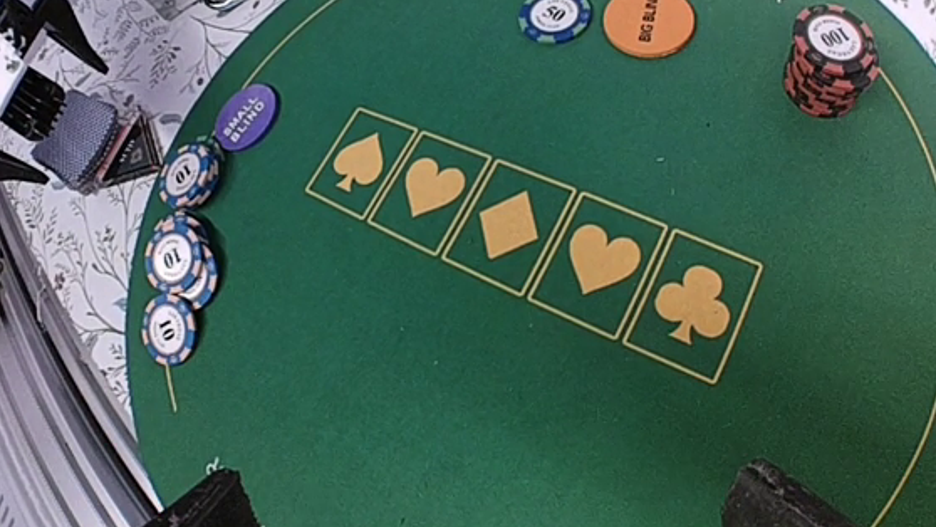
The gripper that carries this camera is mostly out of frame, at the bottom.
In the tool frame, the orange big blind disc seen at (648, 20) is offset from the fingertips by nine centimetres to the right, six centimetres up and twenty-three centimetres forward.
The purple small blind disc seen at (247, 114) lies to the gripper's left.
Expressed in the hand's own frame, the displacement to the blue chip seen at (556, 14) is four centimetres to the right, six centimetres up and twenty-five centimetres forward.
